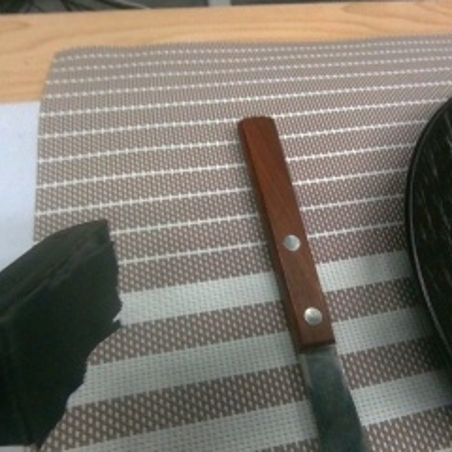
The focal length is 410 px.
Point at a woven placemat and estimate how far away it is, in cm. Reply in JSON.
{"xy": [191, 388], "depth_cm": 12.8}
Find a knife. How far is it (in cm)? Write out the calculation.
Position in the image: (322, 368)
Edge pixels: (282, 291), (318, 280)
Size in the image = sqrt((318 - 282)^2 + (291 - 280)^2) = 38 px
Real size: about 1.3 cm
Distance = focal length * real size / size in the image = 410 * 1.3 / 38 = 14.0 cm
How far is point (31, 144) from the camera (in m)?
0.170
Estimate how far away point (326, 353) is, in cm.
13.2
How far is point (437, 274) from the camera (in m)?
0.132
